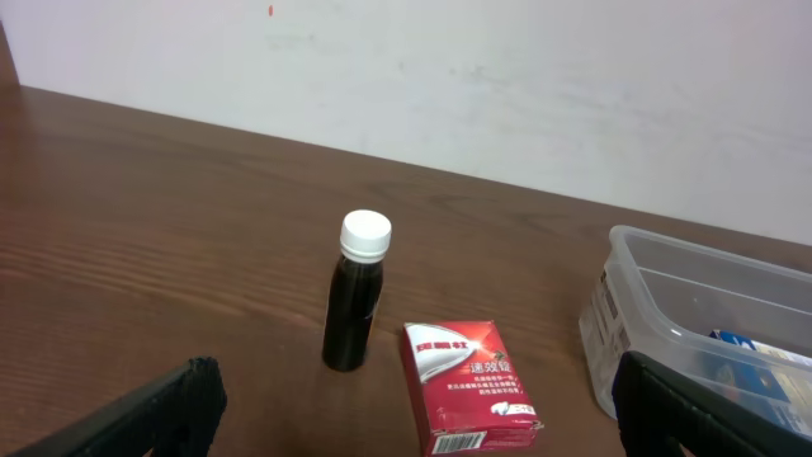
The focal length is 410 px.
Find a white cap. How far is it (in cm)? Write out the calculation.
Location: (368, 227)
Edge pixels: (360, 262), (370, 211)
Span in pixels = sqrt((370 - 360)^2 + (262 - 211)^2) = 52 px
Actual span: about 3.1 cm
Distance = focal length * actual span / span in pixels = 410 * 3.1 / 52 = 24.4 cm
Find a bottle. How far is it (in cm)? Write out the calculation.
Location: (357, 284)
Edge pixels: (332, 286), (378, 295)
Span in pixels = sqrt((378 - 332)^2 + (295 - 286)^2) = 47 px
Actual span: about 2.9 cm
Distance = focal length * actual span / span in pixels = 410 * 2.9 / 47 = 25.3 cm
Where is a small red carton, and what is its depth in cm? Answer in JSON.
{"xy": [475, 413], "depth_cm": 24.4}
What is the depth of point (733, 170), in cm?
58.3
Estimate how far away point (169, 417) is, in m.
0.076
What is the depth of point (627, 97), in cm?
53.6
